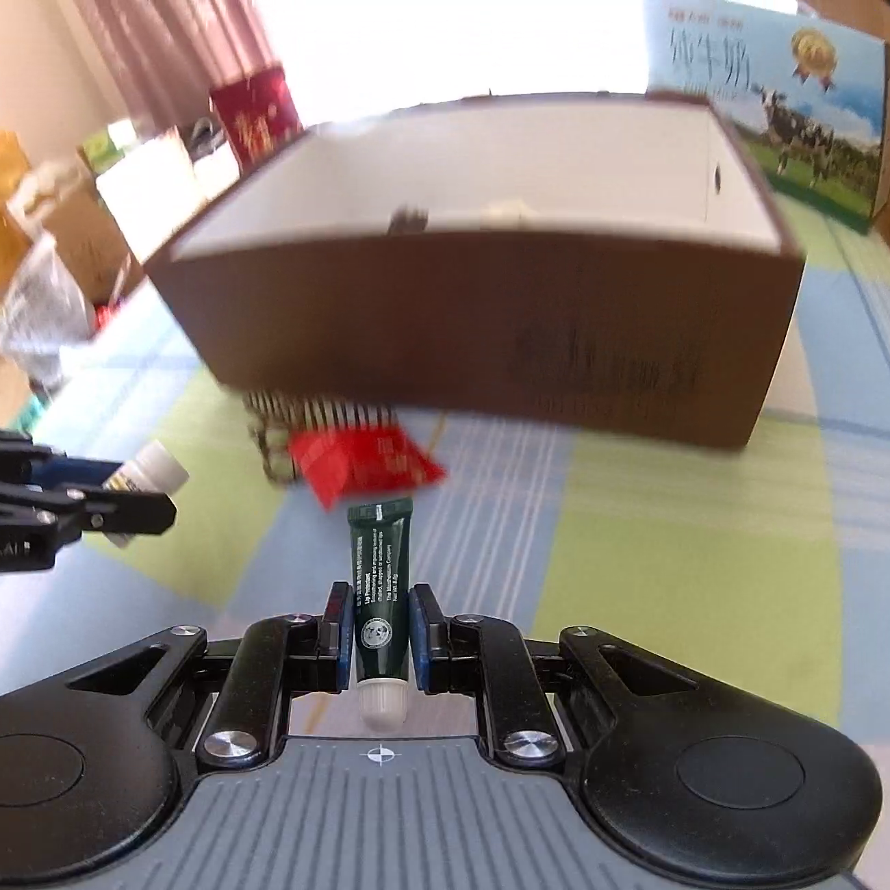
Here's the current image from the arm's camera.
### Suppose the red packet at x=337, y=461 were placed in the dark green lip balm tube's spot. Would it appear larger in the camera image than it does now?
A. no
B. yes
B

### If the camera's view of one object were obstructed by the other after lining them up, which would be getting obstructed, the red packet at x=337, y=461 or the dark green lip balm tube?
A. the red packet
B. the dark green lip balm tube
A

